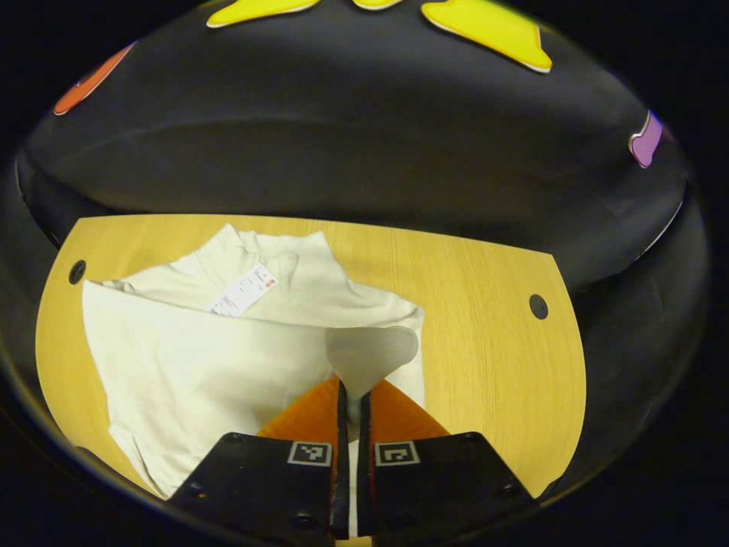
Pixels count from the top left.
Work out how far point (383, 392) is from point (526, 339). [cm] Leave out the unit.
32
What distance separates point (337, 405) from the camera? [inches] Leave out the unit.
4
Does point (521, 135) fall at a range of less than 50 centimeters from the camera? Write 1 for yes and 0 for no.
1
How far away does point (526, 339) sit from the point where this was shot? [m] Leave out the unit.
0.32
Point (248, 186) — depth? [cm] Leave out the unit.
27
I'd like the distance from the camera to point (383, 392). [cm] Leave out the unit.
12
